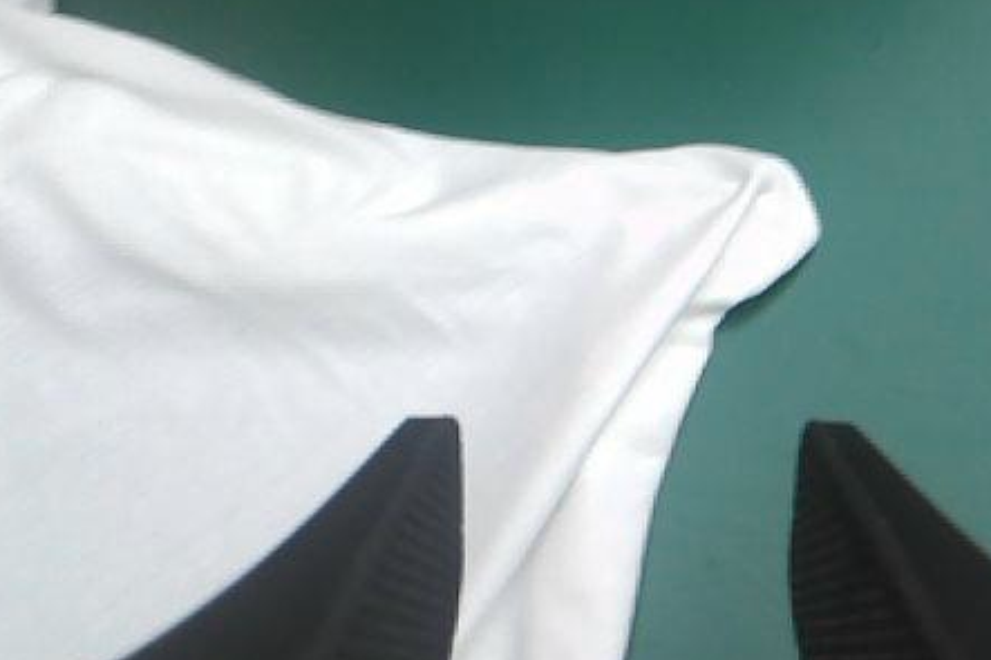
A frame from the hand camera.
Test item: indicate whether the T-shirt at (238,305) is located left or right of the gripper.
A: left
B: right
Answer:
A: left
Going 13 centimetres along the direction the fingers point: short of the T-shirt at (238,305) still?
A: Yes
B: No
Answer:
A: Yes
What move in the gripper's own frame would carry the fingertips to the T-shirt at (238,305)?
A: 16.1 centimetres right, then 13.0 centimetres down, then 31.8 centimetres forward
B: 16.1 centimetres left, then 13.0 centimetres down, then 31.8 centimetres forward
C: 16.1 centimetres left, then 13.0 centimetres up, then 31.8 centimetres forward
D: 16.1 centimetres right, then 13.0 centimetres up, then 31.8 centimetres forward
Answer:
B: 16.1 centimetres left, then 13.0 centimetres down, then 31.8 centimetres forward
